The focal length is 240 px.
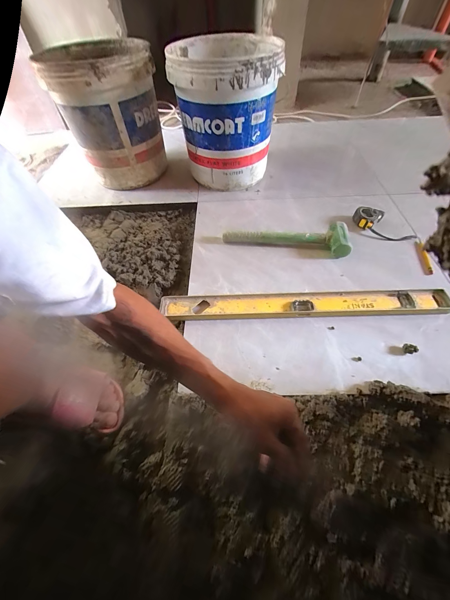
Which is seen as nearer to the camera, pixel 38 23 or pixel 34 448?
pixel 34 448

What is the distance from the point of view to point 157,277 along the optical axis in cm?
62.4

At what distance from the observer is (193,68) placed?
1.811 feet

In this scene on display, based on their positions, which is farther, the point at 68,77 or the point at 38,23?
the point at 38,23

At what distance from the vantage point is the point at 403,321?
19.81 inches

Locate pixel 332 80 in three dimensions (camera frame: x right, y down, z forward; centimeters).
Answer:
(65.3, -134.0, 148.7)

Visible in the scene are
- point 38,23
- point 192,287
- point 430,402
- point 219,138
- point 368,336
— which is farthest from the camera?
point 38,23

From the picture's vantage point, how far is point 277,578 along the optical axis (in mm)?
289

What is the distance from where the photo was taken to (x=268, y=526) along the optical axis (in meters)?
0.32

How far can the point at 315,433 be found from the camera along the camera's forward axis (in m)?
0.38

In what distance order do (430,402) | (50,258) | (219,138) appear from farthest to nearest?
(219,138) → (430,402) → (50,258)

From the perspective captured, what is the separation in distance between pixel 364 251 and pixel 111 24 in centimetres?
143.2

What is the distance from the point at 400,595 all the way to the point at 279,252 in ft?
1.95

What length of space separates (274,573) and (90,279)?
16.22 inches

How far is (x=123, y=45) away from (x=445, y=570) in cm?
131.6

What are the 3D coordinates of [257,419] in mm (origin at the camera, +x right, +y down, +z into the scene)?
(38, 137, 279)

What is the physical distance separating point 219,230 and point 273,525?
66.5 cm

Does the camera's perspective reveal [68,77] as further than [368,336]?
Yes

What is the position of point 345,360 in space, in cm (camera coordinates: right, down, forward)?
(23.0, 11.5, 46.4)

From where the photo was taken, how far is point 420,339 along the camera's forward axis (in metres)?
0.48

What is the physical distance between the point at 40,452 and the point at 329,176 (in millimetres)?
1169

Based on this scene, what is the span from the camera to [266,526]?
32.1cm

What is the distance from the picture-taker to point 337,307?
1.712 feet
